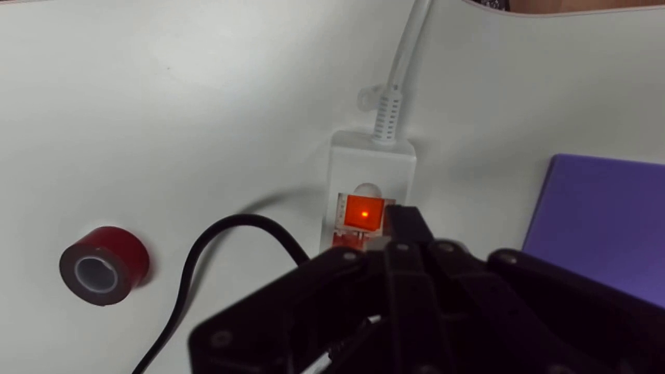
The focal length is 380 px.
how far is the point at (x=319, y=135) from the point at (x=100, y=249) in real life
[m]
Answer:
Estimated: 0.167 m.
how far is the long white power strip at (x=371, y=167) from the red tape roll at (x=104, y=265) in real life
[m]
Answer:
Estimated: 0.200 m.
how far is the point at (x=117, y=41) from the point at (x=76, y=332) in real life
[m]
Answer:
Estimated: 0.240 m.
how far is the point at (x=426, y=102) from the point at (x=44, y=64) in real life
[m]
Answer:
Estimated: 0.241 m.
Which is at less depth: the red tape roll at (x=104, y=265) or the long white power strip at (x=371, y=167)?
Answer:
The long white power strip is nearer.
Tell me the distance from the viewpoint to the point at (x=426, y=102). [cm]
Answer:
Roughly 23.5 cm.
